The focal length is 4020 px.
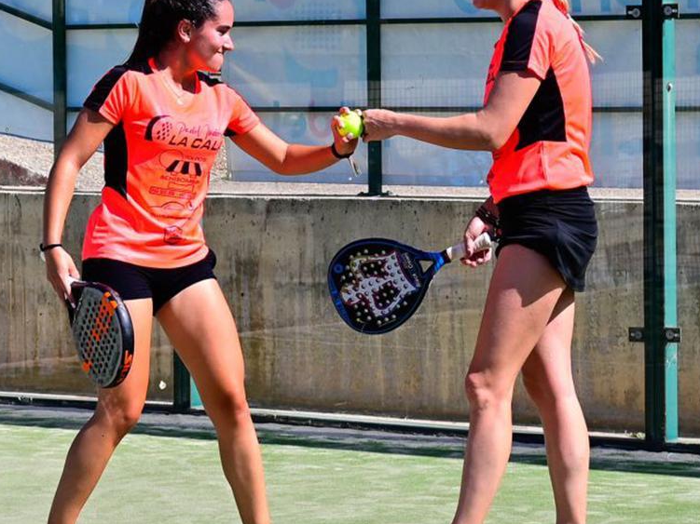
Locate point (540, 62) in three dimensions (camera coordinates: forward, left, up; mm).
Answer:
(11301, -535, 561)

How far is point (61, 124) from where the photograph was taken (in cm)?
2014

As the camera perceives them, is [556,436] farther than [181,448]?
No

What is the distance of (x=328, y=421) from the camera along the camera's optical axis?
18894 millimetres

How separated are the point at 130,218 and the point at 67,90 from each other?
8.20 meters

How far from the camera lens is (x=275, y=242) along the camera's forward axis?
63.1 feet

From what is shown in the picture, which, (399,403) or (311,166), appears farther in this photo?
(399,403)

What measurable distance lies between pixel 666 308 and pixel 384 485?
6.95ft

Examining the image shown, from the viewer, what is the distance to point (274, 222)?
1922 centimetres

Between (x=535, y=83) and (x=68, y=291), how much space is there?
1.49 metres

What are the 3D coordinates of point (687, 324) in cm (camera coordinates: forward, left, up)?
(1740, -146, -27)

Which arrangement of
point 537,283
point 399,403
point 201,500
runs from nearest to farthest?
point 537,283, point 201,500, point 399,403

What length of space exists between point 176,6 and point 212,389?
3.88 feet

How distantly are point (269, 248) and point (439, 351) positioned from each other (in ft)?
3.98

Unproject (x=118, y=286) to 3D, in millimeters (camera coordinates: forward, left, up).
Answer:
(11846, 682, -71)

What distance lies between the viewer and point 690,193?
17.4 metres

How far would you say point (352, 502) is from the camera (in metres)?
15.0

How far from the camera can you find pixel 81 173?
66.6 ft

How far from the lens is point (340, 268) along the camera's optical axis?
12602mm

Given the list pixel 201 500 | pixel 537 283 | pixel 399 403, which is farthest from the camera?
pixel 399 403

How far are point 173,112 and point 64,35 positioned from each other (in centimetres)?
822

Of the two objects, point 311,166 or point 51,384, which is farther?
point 51,384

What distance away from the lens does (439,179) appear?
1845 centimetres
